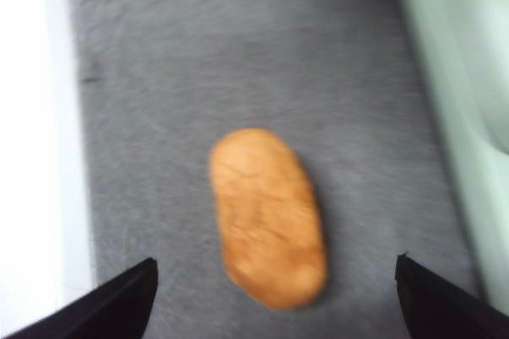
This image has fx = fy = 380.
The distance separating the orange-brown potato at (273, 249) from the fingertips is 54 millimeters.
